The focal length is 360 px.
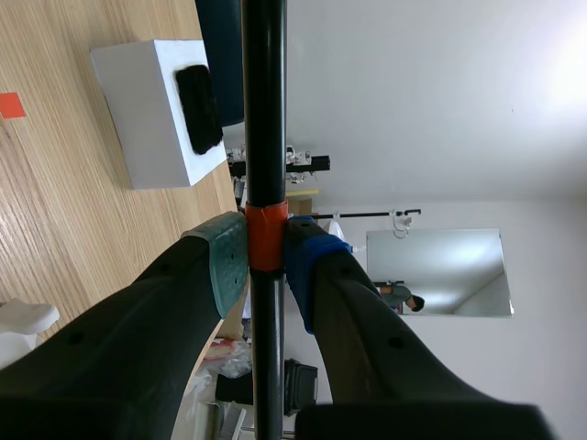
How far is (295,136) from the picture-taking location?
2038 mm

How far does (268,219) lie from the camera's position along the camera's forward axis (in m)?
0.115

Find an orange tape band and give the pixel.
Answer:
(264, 235)

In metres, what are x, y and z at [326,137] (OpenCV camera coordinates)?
(0.151, -0.454, 2.039)

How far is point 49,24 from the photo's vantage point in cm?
31.8

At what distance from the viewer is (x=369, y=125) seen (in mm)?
1916

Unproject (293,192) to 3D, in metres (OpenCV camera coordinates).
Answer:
(-0.040, -0.183, 2.632)

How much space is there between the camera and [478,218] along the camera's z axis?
2.650 meters

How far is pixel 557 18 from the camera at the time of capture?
131.2cm

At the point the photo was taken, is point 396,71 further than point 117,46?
Yes

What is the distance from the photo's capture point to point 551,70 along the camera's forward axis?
1519 millimetres

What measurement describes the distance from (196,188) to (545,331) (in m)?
2.636

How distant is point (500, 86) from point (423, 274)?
1.436 m

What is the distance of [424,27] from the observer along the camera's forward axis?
137.6 cm

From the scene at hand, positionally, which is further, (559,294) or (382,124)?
(559,294)

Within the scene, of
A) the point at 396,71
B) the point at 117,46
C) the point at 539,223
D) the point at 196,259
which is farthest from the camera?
the point at 539,223

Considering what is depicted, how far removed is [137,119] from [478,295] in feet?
8.714

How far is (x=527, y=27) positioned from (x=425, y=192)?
1.321 meters
